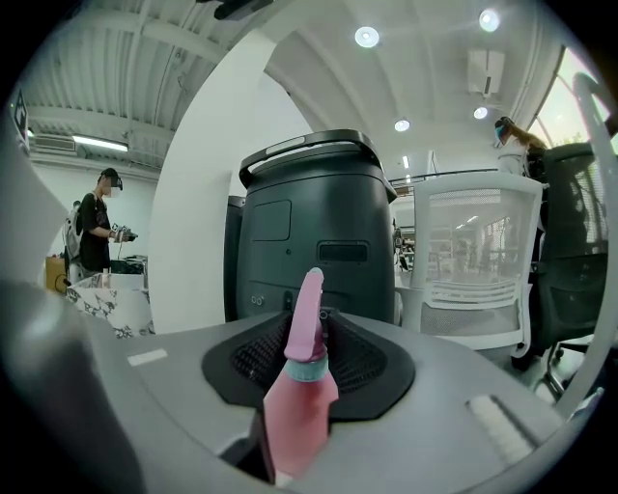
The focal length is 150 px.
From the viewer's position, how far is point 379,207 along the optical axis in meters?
0.36

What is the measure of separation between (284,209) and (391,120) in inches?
220.66

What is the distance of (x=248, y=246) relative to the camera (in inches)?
18.48

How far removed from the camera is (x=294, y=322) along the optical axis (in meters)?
0.09

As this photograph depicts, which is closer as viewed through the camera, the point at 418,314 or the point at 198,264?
the point at 418,314

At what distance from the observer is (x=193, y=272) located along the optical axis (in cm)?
37.7

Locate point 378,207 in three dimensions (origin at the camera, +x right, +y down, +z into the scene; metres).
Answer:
(0.179, -0.089, 0.357)

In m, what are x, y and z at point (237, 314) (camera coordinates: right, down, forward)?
(-0.278, 0.277, 0.491)

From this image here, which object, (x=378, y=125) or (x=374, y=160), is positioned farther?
(x=378, y=125)

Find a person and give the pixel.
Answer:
(98, 223)

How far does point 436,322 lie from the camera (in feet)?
1.04

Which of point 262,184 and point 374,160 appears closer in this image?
point 374,160

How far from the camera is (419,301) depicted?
0.36 m

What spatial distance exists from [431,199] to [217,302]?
72.1 centimetres

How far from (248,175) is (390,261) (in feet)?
1.81

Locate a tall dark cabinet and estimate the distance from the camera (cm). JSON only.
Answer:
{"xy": [314, 232], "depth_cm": 37.5}

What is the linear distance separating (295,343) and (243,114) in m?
0.81

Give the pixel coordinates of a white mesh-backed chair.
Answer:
(472, 260)

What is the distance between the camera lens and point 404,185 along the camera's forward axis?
4663 mm

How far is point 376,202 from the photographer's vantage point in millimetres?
358
